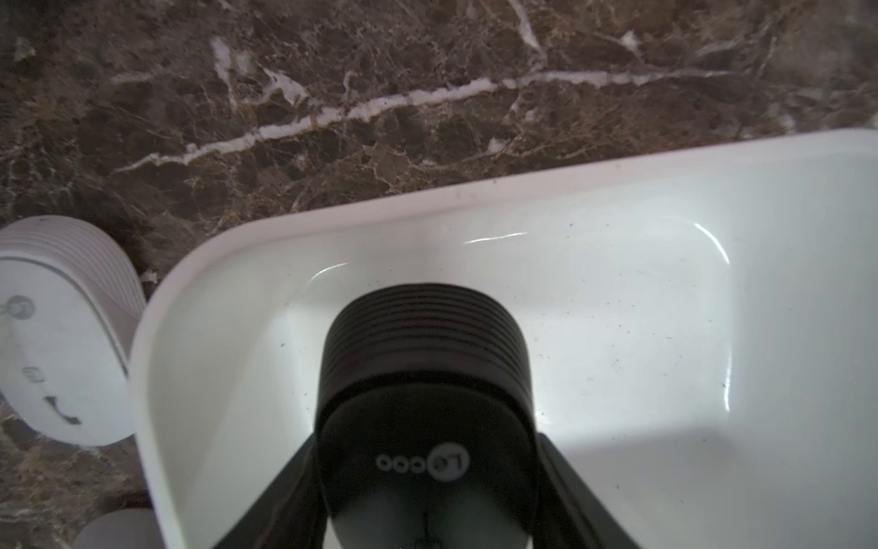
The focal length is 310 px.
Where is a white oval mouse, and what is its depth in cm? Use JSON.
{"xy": [71, 292], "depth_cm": 11.8}
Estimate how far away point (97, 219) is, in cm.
14.0
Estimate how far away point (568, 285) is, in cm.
14.5
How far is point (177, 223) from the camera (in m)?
0.14
